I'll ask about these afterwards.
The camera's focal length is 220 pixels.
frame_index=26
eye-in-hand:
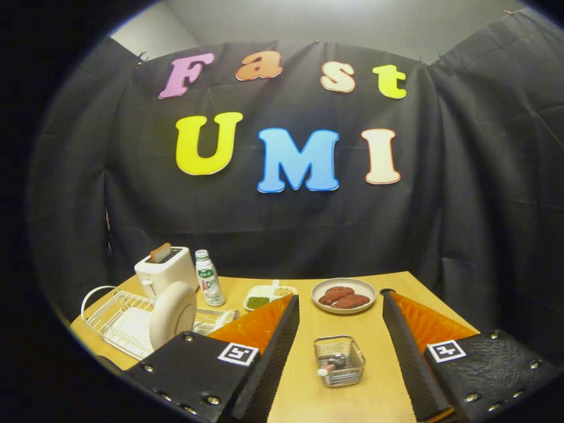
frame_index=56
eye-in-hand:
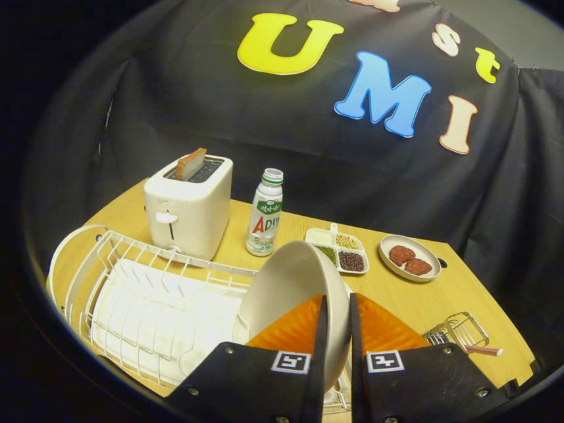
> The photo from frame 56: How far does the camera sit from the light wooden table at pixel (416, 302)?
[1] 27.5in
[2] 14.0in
[2]
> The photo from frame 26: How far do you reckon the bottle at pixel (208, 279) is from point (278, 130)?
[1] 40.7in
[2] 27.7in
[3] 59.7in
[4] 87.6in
[2]
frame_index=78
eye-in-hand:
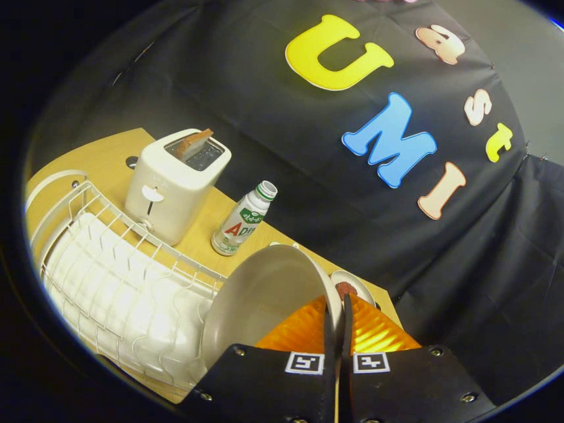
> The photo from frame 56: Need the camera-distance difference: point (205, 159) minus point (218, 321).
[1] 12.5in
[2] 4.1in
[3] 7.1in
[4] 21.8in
[3]
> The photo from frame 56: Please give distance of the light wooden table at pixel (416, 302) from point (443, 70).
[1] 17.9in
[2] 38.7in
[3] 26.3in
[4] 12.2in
[2]
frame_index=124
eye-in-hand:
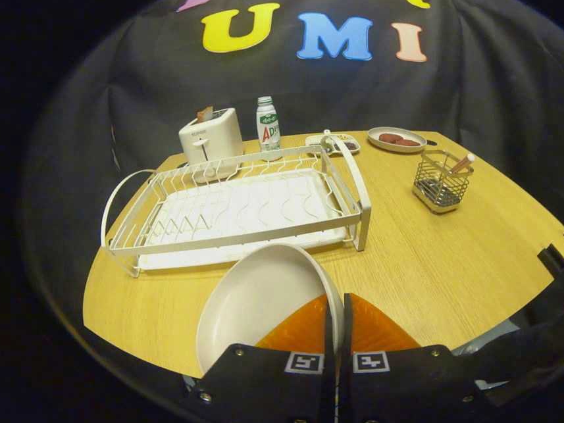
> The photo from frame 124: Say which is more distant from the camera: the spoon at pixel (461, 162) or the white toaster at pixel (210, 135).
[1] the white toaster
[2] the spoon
[1]
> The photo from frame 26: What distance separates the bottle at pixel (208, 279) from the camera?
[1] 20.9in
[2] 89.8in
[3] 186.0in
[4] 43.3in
[1]
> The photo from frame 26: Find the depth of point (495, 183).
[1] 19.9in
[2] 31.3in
[1]
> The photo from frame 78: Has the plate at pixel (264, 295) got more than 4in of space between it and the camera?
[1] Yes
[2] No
[1]
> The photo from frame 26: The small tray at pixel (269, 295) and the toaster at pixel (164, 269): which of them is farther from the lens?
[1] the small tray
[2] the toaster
[1]
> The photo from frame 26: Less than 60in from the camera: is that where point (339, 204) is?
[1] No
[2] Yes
[2]
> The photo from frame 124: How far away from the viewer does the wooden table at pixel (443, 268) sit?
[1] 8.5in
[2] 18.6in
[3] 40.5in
[1]
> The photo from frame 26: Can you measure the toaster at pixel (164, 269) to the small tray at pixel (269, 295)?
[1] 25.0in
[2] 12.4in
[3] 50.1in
[2]
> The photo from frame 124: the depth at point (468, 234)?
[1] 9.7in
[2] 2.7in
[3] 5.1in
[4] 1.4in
[1]
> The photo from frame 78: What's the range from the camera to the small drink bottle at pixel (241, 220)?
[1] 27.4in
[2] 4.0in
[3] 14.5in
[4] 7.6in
[3]
